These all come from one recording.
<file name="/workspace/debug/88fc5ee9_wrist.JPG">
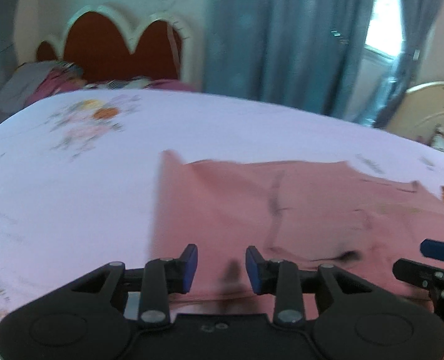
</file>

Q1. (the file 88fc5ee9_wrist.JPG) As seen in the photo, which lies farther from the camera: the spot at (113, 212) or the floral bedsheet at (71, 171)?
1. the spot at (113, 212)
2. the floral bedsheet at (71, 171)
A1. 2

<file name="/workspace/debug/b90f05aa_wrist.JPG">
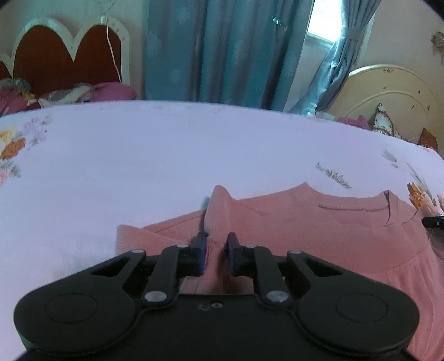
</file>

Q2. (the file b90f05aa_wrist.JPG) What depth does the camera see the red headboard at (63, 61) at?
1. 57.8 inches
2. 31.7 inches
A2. 2

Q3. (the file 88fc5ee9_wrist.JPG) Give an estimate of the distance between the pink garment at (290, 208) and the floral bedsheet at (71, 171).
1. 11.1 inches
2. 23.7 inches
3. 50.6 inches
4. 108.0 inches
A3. 1

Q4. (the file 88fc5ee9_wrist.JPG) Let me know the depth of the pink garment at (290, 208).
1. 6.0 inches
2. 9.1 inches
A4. 2

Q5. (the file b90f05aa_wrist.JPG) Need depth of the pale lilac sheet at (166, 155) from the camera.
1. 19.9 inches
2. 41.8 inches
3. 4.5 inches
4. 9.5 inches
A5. 4

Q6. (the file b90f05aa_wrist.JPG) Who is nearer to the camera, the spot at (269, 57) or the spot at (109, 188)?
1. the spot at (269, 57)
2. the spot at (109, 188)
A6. 2

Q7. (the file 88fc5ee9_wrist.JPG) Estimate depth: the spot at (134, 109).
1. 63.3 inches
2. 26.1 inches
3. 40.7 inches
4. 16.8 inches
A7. 4

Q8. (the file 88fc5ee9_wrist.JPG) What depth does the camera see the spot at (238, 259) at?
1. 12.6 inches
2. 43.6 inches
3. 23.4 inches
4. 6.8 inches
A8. 4

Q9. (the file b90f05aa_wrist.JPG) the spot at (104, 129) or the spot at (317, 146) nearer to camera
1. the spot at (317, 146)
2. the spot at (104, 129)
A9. 2

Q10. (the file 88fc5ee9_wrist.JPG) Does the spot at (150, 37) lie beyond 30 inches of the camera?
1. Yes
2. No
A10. 1

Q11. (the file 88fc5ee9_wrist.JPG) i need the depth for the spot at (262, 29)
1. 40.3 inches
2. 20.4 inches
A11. 1

